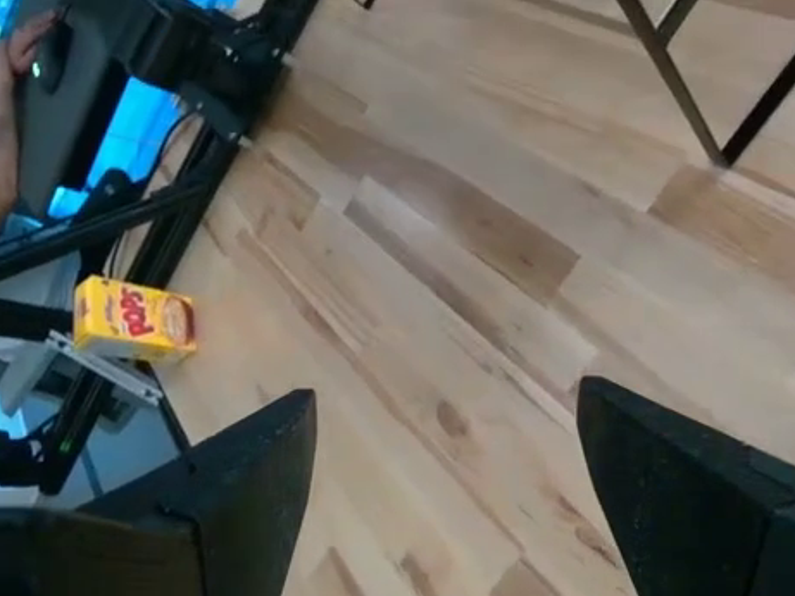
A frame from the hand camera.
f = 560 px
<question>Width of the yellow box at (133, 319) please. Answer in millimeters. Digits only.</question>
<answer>79</answer>
